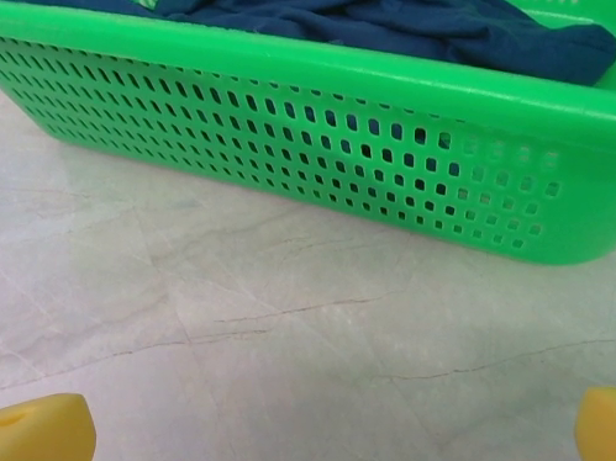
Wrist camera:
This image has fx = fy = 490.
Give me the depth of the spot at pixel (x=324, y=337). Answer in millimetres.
180 mm

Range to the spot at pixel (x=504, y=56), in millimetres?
250 mm

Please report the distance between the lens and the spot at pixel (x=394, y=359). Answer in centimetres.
17.0 cm

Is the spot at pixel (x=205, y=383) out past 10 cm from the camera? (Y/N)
Y

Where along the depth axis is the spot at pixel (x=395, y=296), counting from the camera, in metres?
0.188 m

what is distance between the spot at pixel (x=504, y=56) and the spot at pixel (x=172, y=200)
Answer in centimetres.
18.6 cm

